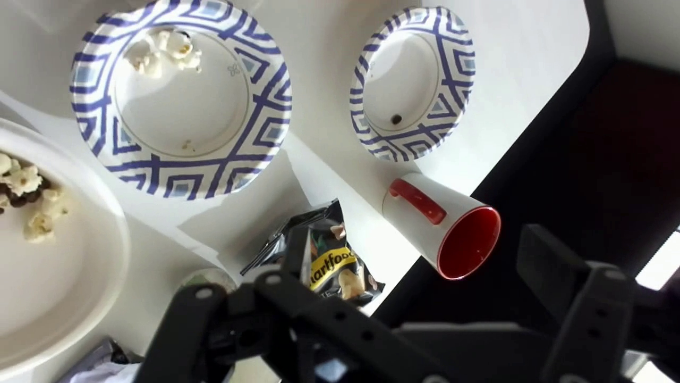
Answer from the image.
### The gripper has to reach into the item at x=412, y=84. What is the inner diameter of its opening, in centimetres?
13.4 cm

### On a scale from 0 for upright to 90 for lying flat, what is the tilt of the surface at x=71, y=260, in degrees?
88°

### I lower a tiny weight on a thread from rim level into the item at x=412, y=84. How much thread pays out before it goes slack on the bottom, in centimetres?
3.6 cm

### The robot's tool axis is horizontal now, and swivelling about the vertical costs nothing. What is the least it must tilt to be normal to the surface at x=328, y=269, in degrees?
69°

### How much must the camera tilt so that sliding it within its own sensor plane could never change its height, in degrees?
39°

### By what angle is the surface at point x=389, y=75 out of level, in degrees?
0°

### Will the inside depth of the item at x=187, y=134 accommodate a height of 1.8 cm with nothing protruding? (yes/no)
yes

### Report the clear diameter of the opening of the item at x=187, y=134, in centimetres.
13.6 cm

